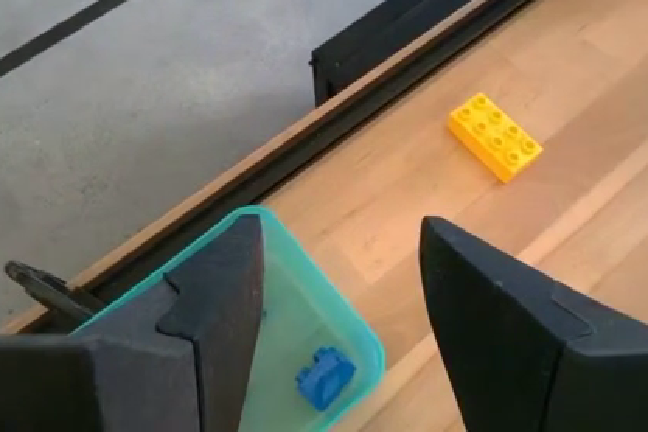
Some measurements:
Q1. Camera distance of the blue block at (x=324, y=375)? [mm]
A1. 271

Q2. vertical gripper-frame offset to the blue block at (x=324, y=375)? [mm]
A2. down by 147

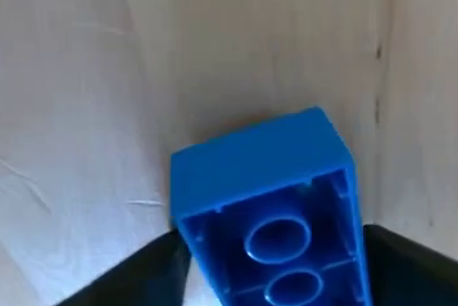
Q3. Camera distance of the blue block at (x=275, y=261)? [mm]
A3. 84

